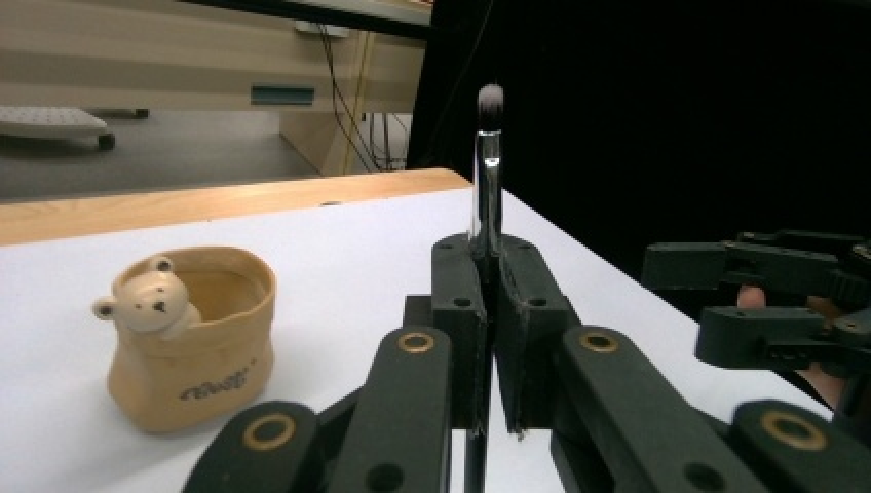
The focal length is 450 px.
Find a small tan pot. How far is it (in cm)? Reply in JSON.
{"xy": [183, 378], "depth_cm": 22.3}
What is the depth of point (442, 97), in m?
1.50
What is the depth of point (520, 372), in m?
0.08
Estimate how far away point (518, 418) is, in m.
0.09
